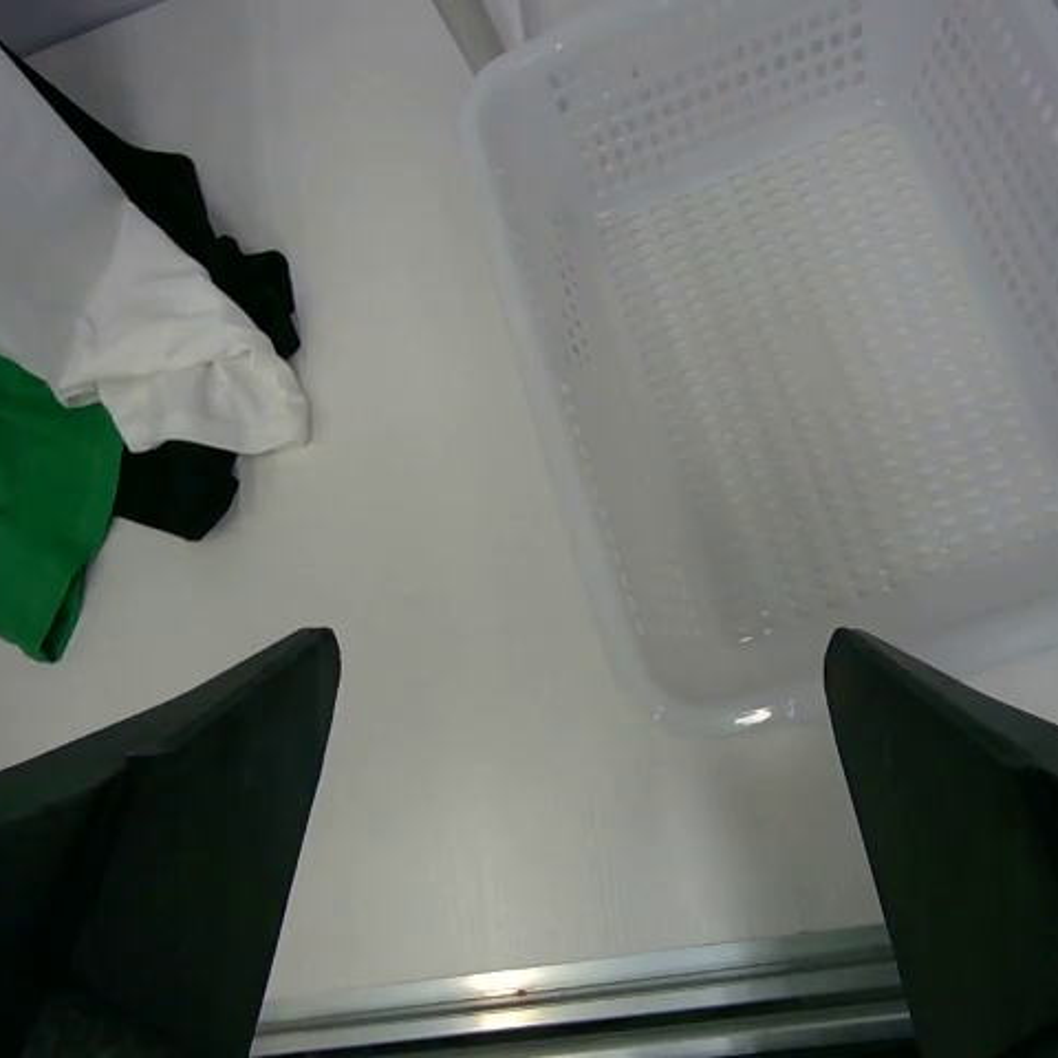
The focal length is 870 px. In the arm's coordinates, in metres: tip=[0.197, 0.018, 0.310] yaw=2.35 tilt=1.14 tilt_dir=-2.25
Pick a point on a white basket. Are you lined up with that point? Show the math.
White basket: at (891, 362)
Spot straight below the gripper: (714, 714)
Gap right in the image ≈ 0.090 m
Gap up in the image ≈ 0.184 m
Image right, in the arm's axes = (cos(yaw), sin(yaw)) = (cos(2.35), sin(2.35)) = (-0.703, 0.711)
Image up, in the arm's axes = (-sin(yaw), cos(yaw)) = (-0.711, -0.703)
Move = gap right × image right + gap up × image up = 0.090 × (-0.703, 0.711) + 0.184 × (-0.711, -0.703) = (-0.194, -0.065) m
New position = tip + move = (0.197, 0.018) + (-0.194, -0.065) = (0.003, -0.047) m
Length of the move = √((-0.194)² + (-0.065)²) = 0.205 m
Lined up (within 0.02 m)? 0.205 ≥ 0.02, so no
